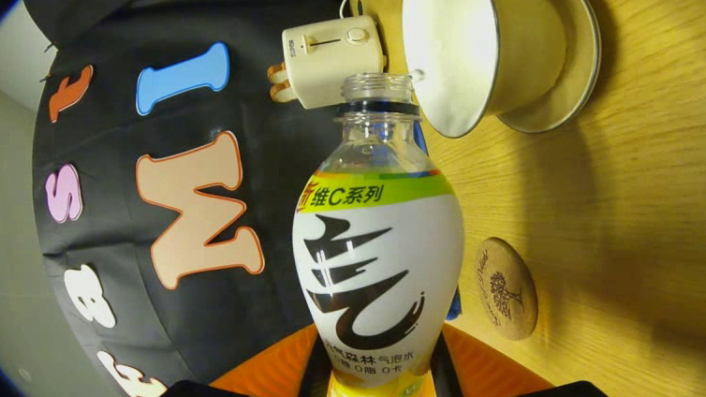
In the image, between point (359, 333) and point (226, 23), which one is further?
point (226, 23)

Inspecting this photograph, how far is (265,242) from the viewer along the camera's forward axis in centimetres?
67.2

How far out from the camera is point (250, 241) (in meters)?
0.67

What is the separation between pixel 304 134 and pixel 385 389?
65.8 centimetres

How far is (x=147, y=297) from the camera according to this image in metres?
0.66

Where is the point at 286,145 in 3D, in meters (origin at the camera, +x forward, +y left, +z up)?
(0.686, 0.157, 0.141)

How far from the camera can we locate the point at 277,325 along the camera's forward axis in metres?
0.67

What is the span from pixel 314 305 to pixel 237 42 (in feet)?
2.54

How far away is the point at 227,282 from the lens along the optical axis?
26.10 inches

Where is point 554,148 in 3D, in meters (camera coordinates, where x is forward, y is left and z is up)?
(0.115, -0.093, 0.027)

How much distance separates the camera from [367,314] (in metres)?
0.08

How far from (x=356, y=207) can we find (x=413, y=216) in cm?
1.5

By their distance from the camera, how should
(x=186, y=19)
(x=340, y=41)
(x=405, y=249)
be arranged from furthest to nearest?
(x=186, y=19) > (x=340, y=41) > (x=405, y=249)

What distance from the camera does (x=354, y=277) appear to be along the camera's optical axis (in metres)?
0.08

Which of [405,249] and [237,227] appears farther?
[237,227]

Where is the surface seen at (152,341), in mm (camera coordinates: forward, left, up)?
(659, 626, -481)

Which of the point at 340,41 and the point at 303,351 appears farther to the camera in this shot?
the point at 340,41

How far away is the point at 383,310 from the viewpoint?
79 millimetres

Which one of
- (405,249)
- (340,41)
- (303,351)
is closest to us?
(405,249)

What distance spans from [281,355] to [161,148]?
79.1cm

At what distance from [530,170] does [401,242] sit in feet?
0.36

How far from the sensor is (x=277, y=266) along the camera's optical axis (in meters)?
0.67

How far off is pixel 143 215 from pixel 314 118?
21.55 inches
